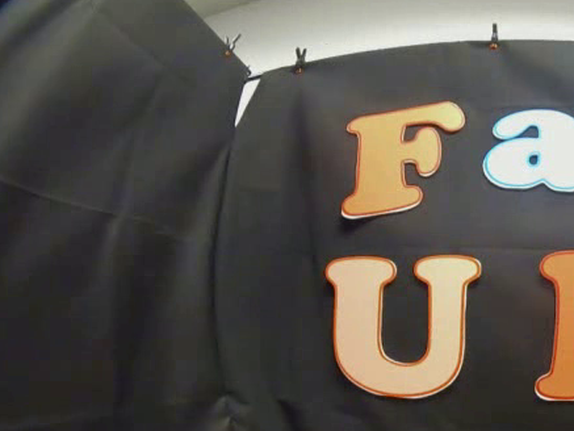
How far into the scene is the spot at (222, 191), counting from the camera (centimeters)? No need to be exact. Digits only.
109
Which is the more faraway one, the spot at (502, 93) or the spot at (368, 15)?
spot at (368, 15)
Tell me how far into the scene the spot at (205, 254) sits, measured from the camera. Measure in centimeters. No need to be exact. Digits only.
98
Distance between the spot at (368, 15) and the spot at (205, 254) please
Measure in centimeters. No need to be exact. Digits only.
105
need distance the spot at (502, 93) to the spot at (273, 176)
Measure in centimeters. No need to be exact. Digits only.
62
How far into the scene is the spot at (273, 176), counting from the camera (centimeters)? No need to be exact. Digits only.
113
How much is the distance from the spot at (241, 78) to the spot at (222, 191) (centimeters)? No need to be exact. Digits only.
45
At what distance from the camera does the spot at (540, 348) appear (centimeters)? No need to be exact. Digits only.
59
